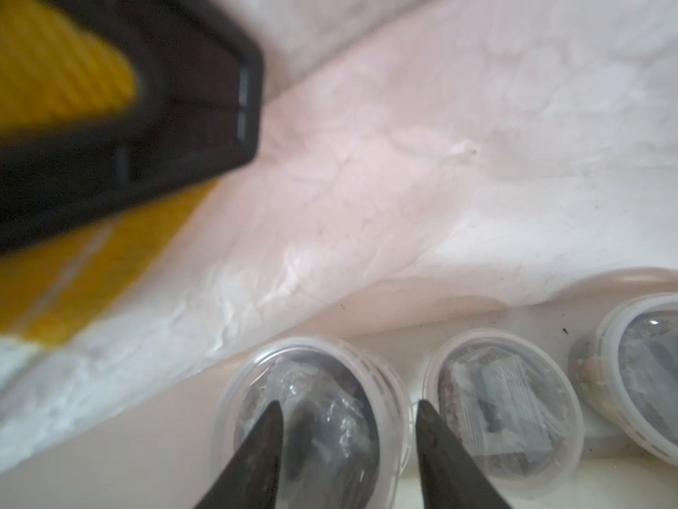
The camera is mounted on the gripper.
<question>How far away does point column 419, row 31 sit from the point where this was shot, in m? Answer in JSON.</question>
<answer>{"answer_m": 0.049}</answer>
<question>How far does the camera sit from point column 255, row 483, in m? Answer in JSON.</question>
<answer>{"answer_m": 0.065}</answer>
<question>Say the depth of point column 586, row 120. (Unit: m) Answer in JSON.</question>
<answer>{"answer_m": 0.064}</answer>
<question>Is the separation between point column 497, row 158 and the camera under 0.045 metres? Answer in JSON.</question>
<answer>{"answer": false}</answer>
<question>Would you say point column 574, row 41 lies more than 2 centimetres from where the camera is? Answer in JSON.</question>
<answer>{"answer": true}</answer>
